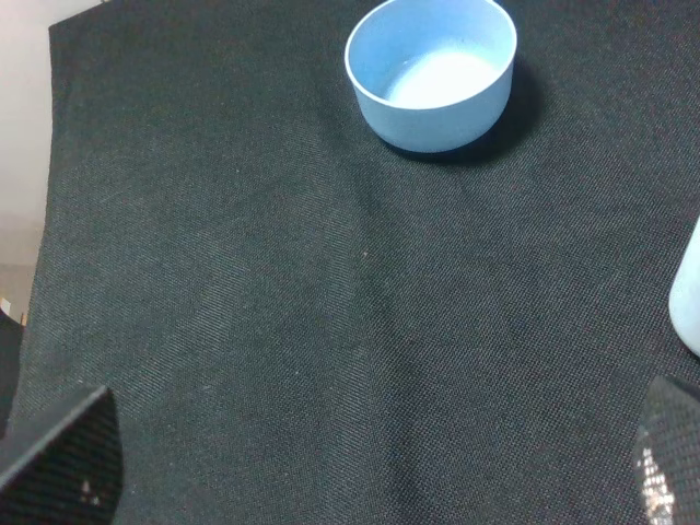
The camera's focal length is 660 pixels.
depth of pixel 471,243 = 16.4 inches
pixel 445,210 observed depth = 17.1 inches
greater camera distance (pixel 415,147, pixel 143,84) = pixel 143,84
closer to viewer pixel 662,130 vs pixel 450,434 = pixel 450,434
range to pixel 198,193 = 18.9 inches
